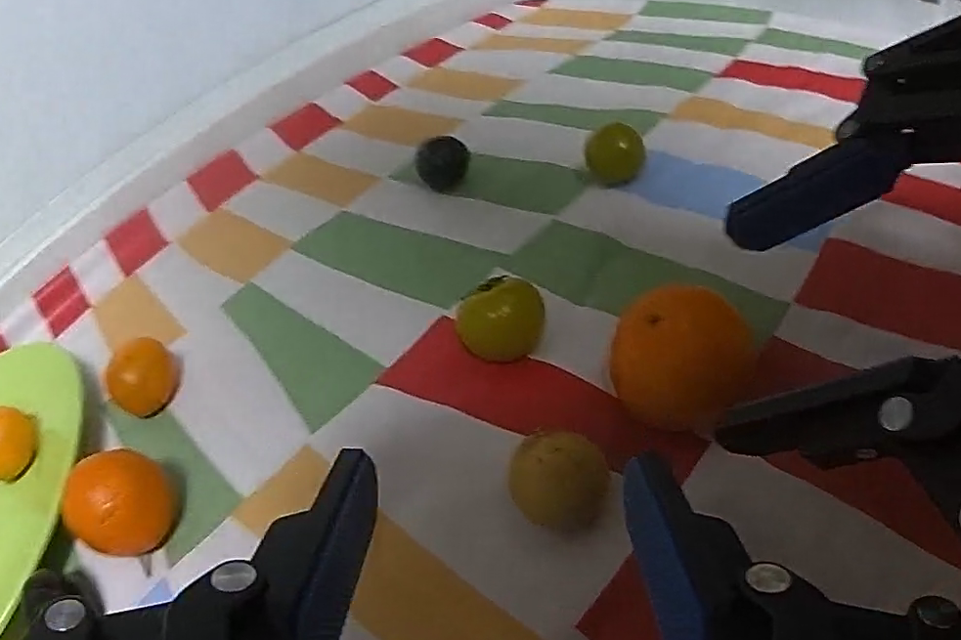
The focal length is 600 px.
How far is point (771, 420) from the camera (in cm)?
11.5
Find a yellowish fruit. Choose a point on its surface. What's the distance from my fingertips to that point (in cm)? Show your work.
Where the fingertips would meet: pixel (499, 467), depth ≈ 13.1 cm
Yellowish fruit: pixel (558, 479), depth ≈ 14.0 cm
Ahead = object depth − fingertip depth = 14.0 − 13.1 = 0.9 cm
Right of the fingertips ≈ 1.4 cm
Down from the fingertips ≈ 0.6 cm
Distance = √(ahead² + right² + down²) = √(0.9² + 1.4² + 0.6²) = 1.8 cm
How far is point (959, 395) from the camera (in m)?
0.080
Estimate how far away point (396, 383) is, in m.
0.204
